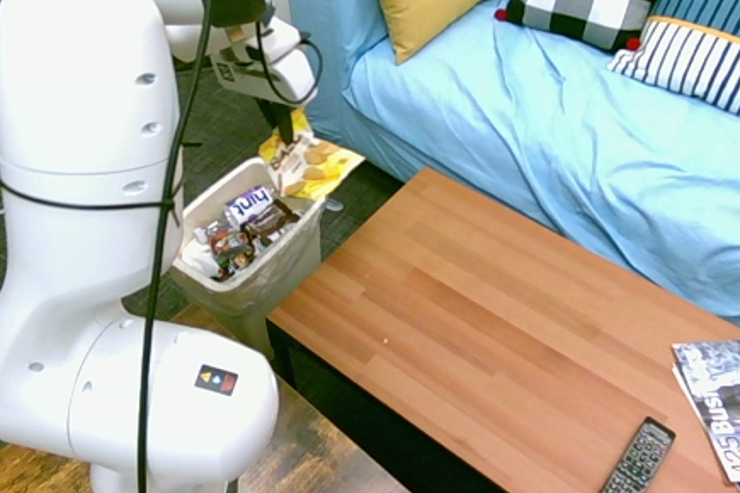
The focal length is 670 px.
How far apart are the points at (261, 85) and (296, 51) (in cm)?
9.0
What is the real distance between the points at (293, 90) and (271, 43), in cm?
7.2
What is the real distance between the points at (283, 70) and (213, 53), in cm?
16.5
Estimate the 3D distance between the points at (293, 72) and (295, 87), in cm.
2.1
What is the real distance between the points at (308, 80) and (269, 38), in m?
0.08
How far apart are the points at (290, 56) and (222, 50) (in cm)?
10.1
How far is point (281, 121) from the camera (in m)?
1.05
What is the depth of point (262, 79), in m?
0.98
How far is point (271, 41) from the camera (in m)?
0.91
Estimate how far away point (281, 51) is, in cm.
92.0
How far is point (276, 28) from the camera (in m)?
0.93
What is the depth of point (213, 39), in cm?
83.1
